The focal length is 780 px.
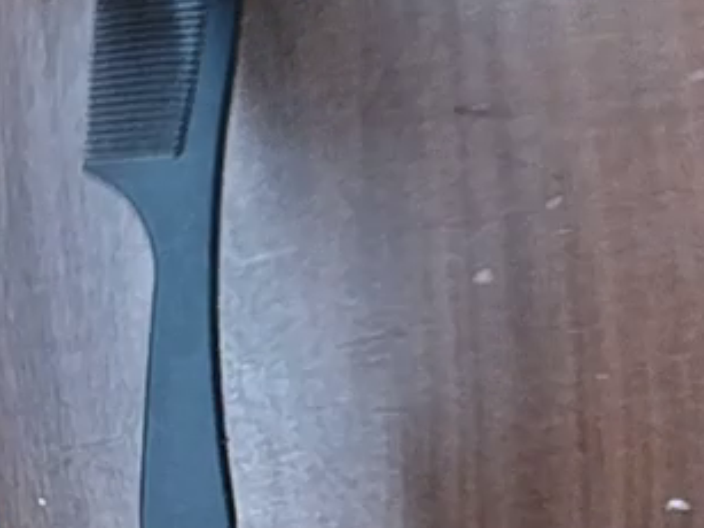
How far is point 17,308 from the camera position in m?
0.17

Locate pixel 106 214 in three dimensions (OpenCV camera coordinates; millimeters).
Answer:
(-53, -11, 163)

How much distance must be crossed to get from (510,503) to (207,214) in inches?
3.35

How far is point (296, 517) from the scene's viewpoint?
15.5cm

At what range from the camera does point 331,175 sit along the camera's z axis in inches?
6.14

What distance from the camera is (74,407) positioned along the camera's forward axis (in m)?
0.16

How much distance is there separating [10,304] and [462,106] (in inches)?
4.28

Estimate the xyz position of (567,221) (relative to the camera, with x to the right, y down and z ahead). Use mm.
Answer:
(42, -8, 148)

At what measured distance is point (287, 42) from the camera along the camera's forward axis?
15.8cm

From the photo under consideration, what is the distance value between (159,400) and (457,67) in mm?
92

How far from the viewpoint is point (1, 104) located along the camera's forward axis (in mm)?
169

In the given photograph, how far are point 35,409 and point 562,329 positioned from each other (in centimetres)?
11.6

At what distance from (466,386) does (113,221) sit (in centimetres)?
8.2

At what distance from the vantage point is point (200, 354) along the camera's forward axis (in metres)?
0.16

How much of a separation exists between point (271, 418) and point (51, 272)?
6.0 centimetres

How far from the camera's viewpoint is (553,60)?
149 mm

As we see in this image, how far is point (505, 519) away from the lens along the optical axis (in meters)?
0.15

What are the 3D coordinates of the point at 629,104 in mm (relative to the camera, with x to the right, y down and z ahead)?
(55, -32, 147)
